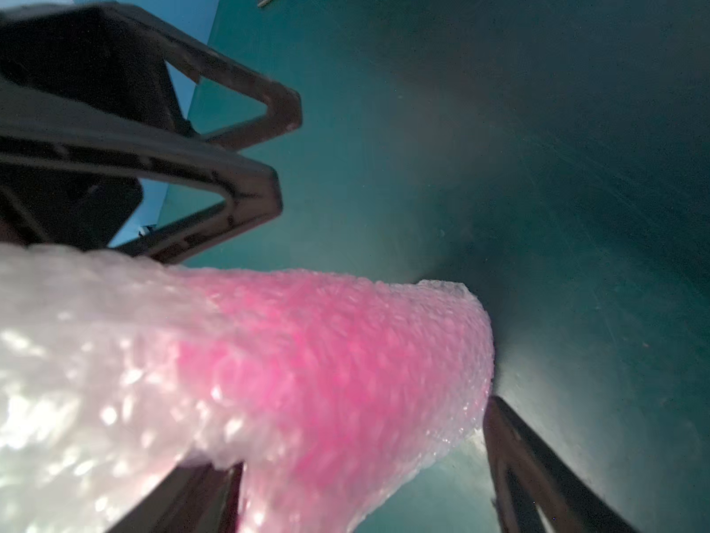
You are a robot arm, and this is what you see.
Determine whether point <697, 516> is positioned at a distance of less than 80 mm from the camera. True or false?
False
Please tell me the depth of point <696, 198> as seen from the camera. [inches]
5.7
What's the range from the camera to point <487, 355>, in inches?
7.2
